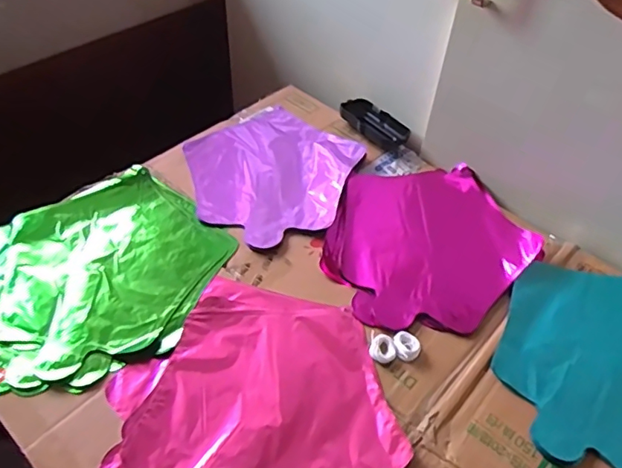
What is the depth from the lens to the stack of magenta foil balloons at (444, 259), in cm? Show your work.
Edges: (322, 248), (543, 248)
Real span parallel to the image plane ≈ 25.8 cm
Span in the image = 543 − 322 = 221 px
Focal length ≈ 540 px
Distance from the camera = focal length × real span / span in the image = 540 × 25.8 / 221 = 63.0 cm
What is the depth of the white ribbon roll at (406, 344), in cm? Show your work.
Edges: (406, 331), (406, 362)
Real span parallel to the image plane ≈ 3.0 cm
Span in the image = 362 − 331 = 31 px
Distance from the camera = focal length × real span / span in the image = 540 × 3.0 / 31 = 52.3 cm
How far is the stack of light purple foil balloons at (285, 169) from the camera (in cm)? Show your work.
Edges: (183, 145), (336, 216)
Real span parallel to the image plane ≈ 21.9 cm
Span in the image = √((336 − 183)² + (216 − 145)²) = 169 px
Distance from the camera = focal length × real span / span in the image = 540 × 21.9 / 169 = 70.0 cm
